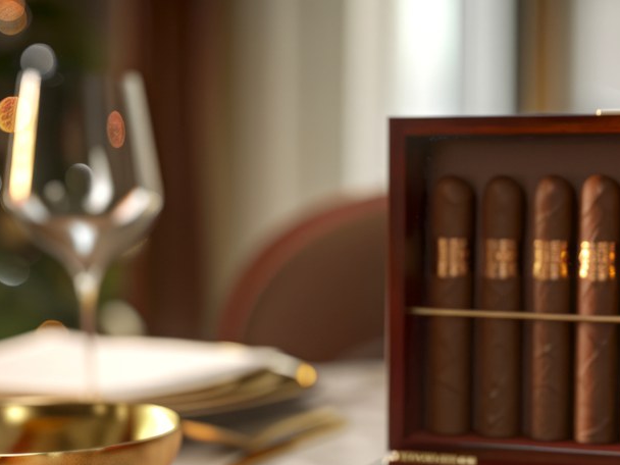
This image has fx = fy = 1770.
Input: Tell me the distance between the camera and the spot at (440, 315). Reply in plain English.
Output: Somewhere near 0.937 meters.
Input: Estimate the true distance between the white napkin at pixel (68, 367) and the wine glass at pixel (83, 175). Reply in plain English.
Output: Best guess: 0.147 meters.
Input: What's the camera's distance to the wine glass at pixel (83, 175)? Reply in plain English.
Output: 0.999 meters.
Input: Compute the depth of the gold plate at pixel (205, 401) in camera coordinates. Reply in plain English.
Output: It's 1.061 meters away.
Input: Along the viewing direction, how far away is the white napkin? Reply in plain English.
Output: 1.094 meters, roughly.
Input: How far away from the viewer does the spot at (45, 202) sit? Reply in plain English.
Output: Close to 0.996 meters.
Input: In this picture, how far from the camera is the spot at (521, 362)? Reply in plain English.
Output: It's roughly 0.952 meters from the lens.
